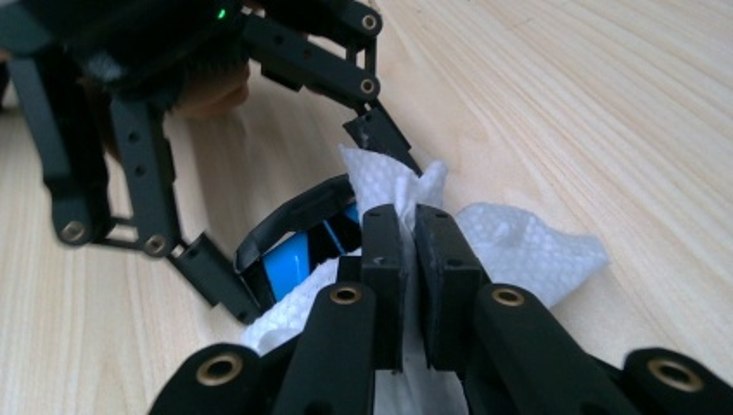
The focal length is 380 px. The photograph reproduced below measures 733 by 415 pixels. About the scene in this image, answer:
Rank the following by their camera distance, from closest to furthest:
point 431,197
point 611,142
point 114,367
point 431,197 → point 114,367 → point 611,142

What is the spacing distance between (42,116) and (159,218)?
4.1 cm

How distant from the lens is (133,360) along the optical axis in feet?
0.483

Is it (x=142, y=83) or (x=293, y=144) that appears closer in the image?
(x=142, y=83)

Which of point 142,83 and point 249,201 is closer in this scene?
point 142,83

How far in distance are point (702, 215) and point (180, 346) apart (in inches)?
8.30

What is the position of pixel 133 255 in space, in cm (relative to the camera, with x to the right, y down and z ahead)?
(-10.9, 2.2, 17.5)

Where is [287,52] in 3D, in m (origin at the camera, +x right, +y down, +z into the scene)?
(-0.026, -0.052, 0.126)

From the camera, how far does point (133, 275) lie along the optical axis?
169 mm

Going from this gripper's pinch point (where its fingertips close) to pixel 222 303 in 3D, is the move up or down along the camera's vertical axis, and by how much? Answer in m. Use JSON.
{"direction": "down", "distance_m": 0.026}

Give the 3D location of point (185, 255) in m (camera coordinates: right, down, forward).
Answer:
(-0.058, 0.016, 0.121)

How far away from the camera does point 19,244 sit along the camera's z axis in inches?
7.42

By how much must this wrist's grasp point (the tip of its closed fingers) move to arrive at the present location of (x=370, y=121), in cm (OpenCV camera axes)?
(-0.7, -3.8, 2.5)

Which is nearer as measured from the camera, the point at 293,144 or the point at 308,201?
the point at 308,201

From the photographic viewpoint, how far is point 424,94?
0.670 feet

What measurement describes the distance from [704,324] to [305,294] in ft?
0.439

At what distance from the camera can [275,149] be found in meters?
0.198

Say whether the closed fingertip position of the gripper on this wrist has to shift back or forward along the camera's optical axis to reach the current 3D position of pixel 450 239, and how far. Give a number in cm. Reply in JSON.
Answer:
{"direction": "back", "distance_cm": 3.4}

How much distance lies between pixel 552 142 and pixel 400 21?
132mm

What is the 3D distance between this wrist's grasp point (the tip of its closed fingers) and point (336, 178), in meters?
0.032

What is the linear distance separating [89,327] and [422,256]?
15.5 centimetres

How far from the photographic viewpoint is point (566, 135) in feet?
0.575

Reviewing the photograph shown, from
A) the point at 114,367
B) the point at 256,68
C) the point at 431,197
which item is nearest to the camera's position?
the point at 431,197

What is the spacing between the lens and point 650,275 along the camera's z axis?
0.136m

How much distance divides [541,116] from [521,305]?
0.148m

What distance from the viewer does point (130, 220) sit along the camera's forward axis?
0.119 m

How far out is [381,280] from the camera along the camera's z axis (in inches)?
2.77
